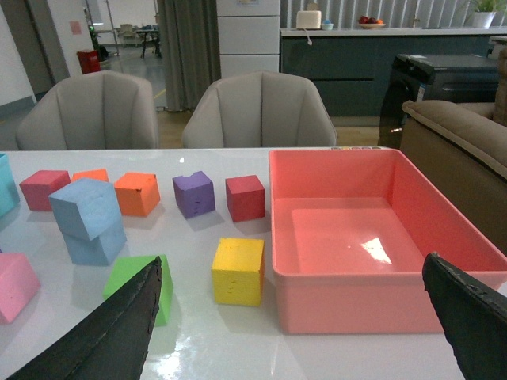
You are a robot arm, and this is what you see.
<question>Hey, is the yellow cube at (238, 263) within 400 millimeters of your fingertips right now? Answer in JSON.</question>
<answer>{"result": true}</answer>
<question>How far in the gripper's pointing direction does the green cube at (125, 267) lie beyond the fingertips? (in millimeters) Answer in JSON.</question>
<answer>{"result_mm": 209}</answer>
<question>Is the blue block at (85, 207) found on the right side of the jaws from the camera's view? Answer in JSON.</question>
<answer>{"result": false}</answer>
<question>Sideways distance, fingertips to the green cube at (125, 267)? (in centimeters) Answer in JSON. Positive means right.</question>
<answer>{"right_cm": -16.5}</answer>
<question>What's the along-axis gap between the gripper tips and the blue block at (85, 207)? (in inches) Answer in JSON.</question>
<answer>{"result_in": 10.8}</answer>
